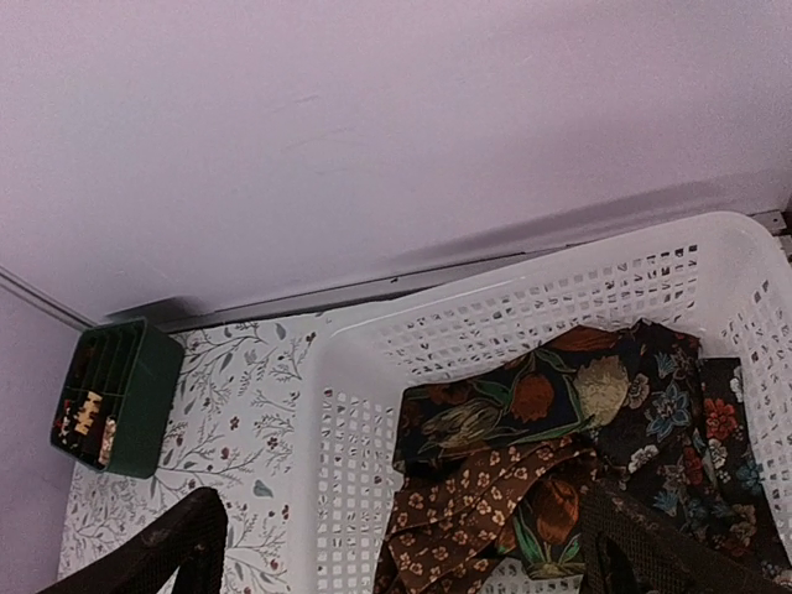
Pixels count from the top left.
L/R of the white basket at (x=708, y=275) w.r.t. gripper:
Right
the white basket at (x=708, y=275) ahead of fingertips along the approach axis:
159 millimetres
